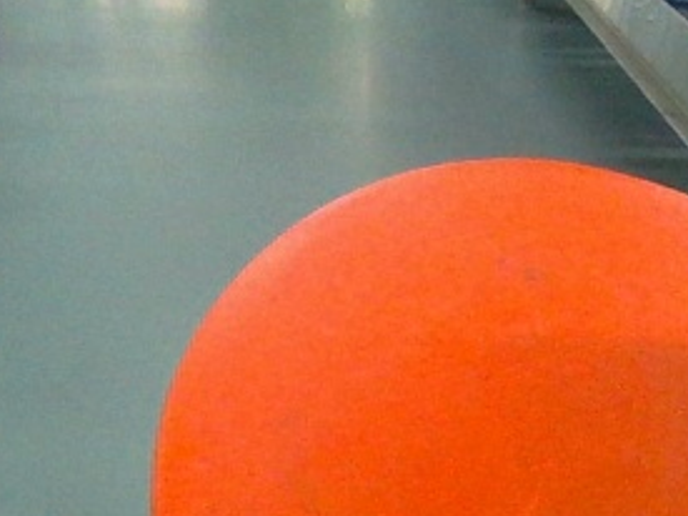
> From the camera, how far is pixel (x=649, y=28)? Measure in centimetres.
117.2 centimetres
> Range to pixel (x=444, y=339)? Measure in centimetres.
6.4 centimetres
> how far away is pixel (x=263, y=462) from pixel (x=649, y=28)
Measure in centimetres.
119.8 centimetres
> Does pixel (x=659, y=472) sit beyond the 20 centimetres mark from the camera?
No
